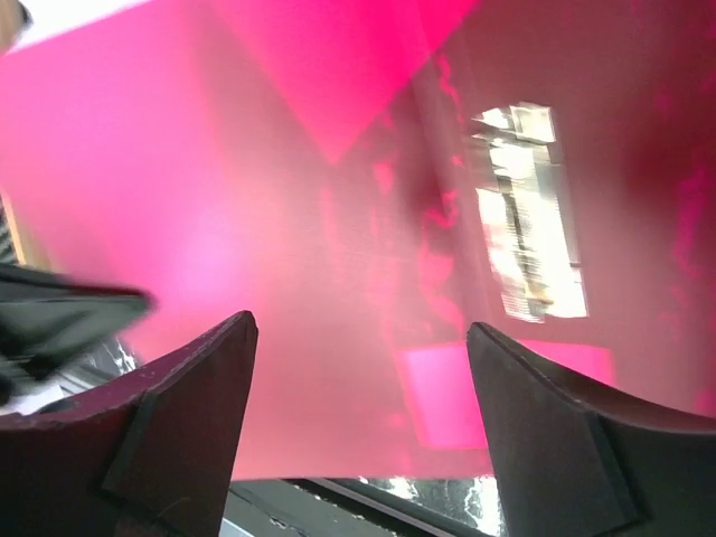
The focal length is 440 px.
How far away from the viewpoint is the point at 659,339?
0.653 ft

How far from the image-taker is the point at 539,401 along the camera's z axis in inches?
3.49

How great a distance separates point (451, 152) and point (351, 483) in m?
0.297

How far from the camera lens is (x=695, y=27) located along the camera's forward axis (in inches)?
6.20

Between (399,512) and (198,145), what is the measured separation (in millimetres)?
336

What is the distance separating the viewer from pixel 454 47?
20.7 cm

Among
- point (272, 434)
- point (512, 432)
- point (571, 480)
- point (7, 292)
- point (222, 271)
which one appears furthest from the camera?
point (272, 434)

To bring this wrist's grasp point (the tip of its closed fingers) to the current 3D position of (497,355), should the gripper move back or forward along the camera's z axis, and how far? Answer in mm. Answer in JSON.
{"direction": "back", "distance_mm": 32}

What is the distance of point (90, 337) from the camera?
271 mm

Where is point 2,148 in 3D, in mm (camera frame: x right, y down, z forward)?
(-403, -140, 485)

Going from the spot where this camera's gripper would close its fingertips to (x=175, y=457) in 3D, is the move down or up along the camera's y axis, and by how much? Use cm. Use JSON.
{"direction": "down", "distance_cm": 1.8}

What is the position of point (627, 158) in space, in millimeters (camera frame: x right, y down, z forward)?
(111, -48, 182)

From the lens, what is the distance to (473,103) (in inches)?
8.31

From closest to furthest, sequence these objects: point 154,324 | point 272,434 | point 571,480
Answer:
point 571,480 < point 272,434 < point 154,324

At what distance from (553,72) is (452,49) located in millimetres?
49

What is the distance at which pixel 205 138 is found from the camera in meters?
0.330

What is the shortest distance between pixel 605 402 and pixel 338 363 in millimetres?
267

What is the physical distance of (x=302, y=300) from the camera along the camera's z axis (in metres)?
0.331

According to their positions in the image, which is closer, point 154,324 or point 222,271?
point 222,271

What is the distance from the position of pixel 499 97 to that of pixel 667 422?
0.175 metres

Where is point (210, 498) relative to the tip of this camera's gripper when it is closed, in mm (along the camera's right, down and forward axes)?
(-36, 37, -41)

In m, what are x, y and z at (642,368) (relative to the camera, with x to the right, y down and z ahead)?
(0.134, 0.046, 0.208)

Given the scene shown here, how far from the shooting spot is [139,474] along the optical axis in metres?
0.074

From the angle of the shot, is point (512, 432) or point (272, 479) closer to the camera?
point (512, 432)

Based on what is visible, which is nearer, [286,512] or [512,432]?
[512,432]

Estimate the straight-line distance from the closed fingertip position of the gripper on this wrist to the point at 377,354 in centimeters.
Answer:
16.2

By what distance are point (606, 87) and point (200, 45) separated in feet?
0.844
